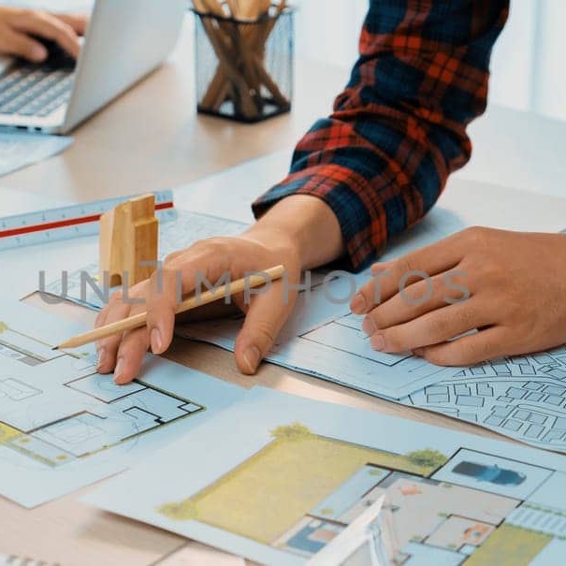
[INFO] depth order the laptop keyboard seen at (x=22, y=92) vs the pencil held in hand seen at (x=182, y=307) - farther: laptop keyboard
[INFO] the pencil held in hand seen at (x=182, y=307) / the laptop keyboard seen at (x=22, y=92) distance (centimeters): 68.8
